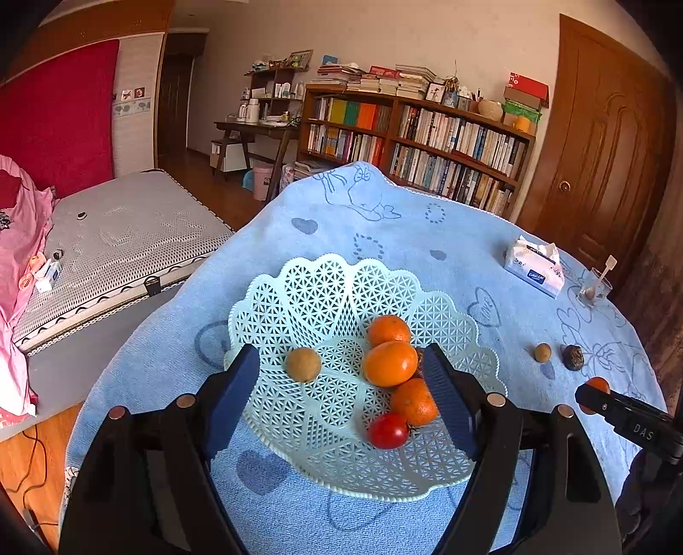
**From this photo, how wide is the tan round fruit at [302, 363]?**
Just about 0.027 metres.

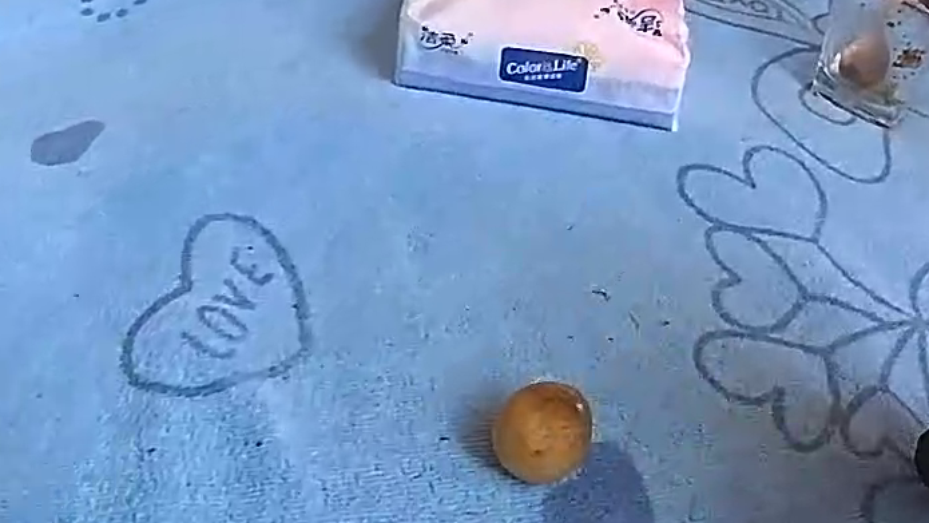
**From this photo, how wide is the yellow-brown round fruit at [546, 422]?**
Just about 0.026 metres.

